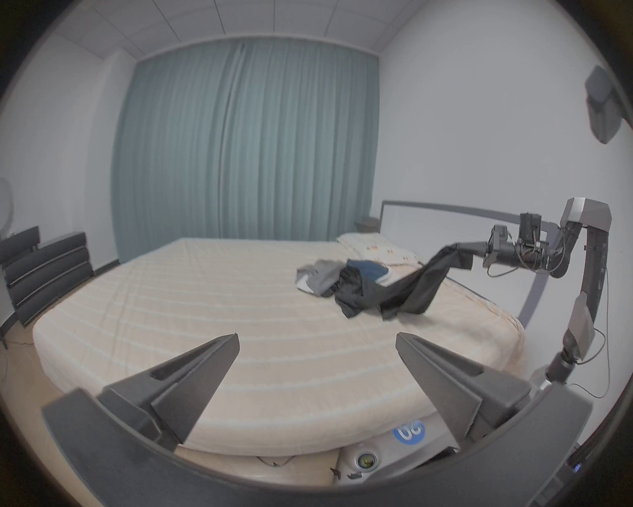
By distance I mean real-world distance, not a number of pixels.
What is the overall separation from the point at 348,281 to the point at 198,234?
5.719 ft

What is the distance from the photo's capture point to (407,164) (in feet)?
4.165

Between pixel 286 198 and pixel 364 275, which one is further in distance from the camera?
pixel 286 198

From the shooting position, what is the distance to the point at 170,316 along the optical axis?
438mm

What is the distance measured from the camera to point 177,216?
156.4 cm

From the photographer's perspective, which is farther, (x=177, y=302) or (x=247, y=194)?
(x=247, y=194)

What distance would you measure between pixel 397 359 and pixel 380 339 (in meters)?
0.087

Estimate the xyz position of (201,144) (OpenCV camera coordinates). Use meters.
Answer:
(-1.193, -1.140, 1.406)

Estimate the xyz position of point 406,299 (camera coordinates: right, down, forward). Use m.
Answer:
(0.295, 0.148, 0.504)

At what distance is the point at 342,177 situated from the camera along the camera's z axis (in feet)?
5.939

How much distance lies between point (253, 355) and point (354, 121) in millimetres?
2233

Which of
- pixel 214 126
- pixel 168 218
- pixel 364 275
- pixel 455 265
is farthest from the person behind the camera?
pixel 168 218

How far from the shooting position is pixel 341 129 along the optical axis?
1.636 meters

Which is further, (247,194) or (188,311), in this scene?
(247,194)

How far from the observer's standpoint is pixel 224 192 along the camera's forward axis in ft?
5.272

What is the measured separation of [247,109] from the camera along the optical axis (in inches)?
54.73

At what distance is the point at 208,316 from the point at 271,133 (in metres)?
1.784

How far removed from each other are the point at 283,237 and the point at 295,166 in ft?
2.548

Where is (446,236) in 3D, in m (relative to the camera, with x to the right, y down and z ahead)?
(0.808, -0.101, 0.891)

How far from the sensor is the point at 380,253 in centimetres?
110.1

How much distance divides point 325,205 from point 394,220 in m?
0.758

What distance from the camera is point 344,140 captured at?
66.16 inches

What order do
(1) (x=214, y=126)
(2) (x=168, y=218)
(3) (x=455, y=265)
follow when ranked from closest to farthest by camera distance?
(3) (x=455, y=265), (1) (x=214, y=126), (2) (x=168, y=218)
